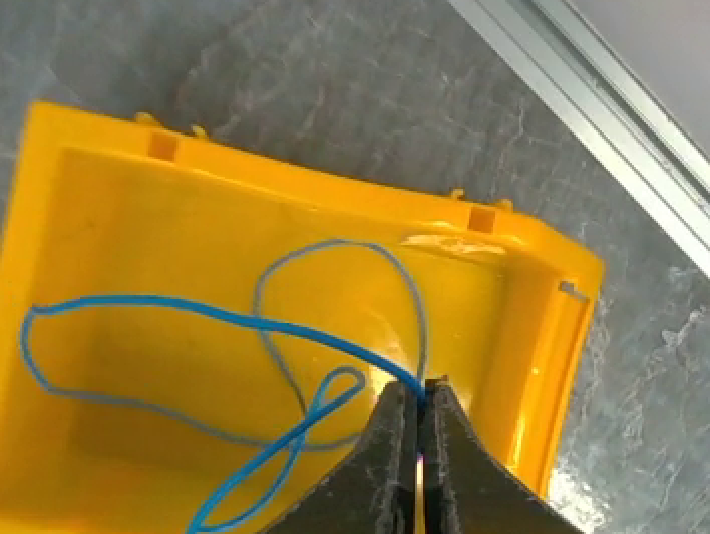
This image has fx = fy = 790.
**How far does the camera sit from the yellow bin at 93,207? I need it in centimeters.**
Its depth is about 24.7 cm.

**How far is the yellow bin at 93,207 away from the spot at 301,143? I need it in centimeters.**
Somewhere around 8.1 cm.

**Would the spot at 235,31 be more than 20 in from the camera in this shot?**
No

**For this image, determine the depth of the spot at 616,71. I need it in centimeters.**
Depth: 31.0 cm.

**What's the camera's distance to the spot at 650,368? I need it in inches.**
About 11.9 in from the camera.

